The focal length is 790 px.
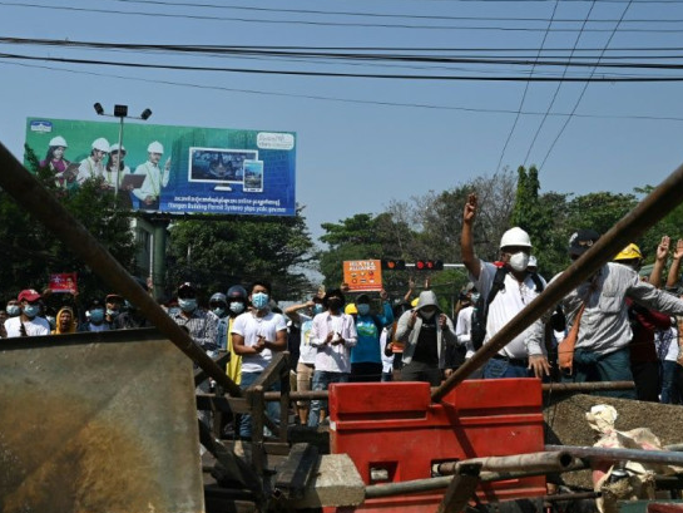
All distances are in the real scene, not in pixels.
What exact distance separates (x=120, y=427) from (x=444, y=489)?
1.59 m

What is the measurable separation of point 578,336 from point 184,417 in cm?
407

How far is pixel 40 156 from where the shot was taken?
118ft

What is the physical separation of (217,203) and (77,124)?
24.4 feet

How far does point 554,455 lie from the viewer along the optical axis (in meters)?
2.90

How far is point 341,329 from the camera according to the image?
10.2 metres

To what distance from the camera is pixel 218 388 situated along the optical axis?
5235mm

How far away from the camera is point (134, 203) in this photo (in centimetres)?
3717

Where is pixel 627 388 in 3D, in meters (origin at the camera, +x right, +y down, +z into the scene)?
(2.04, 0.94, 5.70)

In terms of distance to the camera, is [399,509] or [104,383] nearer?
[104,383]

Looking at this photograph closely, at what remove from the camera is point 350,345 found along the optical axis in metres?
10.2

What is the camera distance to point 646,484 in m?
3.56

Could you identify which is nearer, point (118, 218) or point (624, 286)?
point (624, 286)

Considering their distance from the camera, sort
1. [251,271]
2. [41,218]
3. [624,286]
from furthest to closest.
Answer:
[251,271] → [624,286] → [41,218]

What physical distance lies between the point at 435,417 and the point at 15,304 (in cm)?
935

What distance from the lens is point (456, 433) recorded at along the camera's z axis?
14.9ft

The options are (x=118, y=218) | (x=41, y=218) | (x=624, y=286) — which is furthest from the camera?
(x=118, y=218)

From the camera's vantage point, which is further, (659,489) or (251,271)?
(251,271)

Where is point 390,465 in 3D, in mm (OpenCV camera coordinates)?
(275, 1179, 4447)

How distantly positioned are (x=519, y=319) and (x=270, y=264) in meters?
55.3

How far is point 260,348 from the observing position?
339 inches

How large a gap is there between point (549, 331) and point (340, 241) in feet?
225

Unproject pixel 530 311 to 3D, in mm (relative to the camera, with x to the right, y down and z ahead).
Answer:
(752, 219, 3164)
